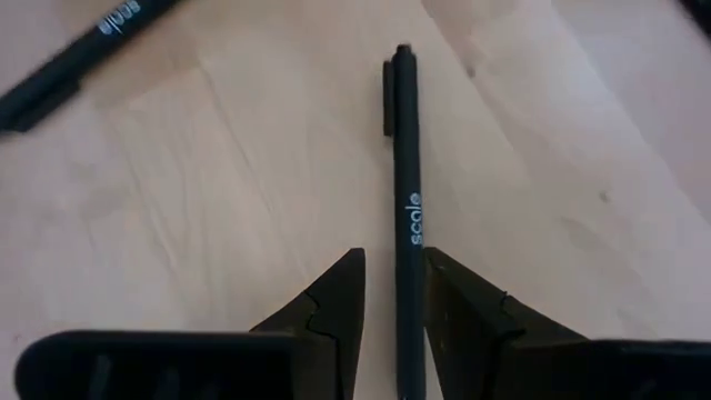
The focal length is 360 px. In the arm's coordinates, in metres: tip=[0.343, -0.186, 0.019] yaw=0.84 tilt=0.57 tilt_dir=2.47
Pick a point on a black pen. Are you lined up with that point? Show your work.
Black pen: at (33, 99)
Where the gripper would land: (389, 269)
Error right in the picture ≈ -0.139 m
Error up in the picture ≈ 0.066 m
Picture right, in the arm's axes = (cos(yaw), sin(yaw)) = (cos(0.84), sin(0.84)) = (0.667, 0.745)
Picture up, in the arm's axes = (-sin(yaw), cos(yaw)) = (-0.745, 0.667)
Move = error right × picture right + error up × picture up = -0.139 × (0.667, 0.745) + 0.066 × (-0.745, 0.667) = (-0.142, -0.060) m
New position = tip + move = (0.343, -0.186) + (-0.142, -0.060) = (0.201, -0.246) m
Length of the move = √((-0.142)² + (-0.060)²) = 0.154 m
Lined up (within 0.02 m)? 0.154 ≥ 0.02, so no
